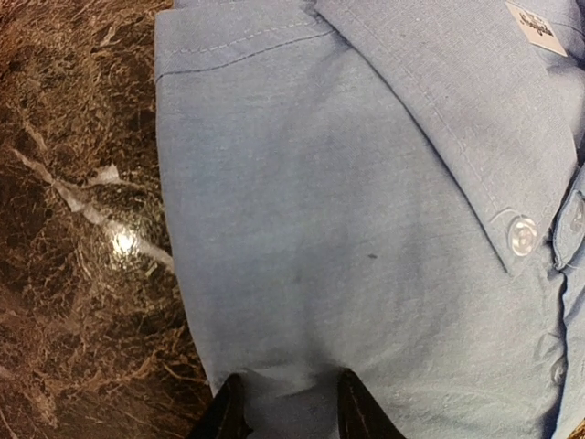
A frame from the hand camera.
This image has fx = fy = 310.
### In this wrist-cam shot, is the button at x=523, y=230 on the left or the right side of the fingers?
right

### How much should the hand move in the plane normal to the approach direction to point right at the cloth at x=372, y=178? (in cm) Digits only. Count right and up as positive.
(2.9, 5.7)

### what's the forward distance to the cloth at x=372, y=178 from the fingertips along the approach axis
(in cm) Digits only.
4.3

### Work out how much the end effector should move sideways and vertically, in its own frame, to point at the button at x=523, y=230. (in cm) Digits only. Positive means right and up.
(10.8, 3.5)

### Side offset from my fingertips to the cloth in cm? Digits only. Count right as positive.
2.9

